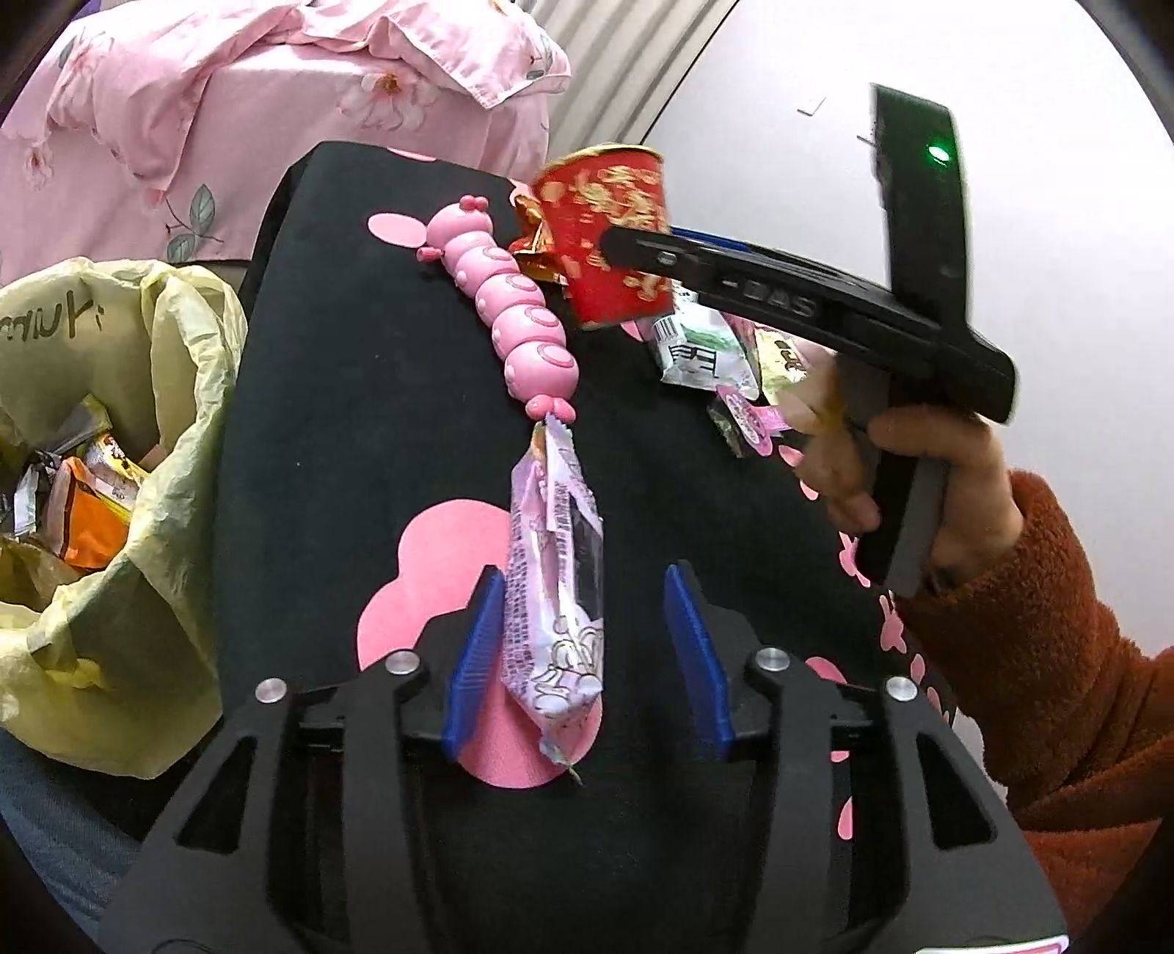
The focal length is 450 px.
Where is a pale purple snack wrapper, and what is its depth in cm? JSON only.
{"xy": [552, 647], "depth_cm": 9.7}
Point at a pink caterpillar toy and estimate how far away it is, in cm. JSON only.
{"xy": [527, 336], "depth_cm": 18.1}
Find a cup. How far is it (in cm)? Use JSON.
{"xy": [601, 187], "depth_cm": 17.2}
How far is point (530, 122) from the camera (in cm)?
42.1
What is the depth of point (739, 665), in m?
0.08
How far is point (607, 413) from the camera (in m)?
0.21
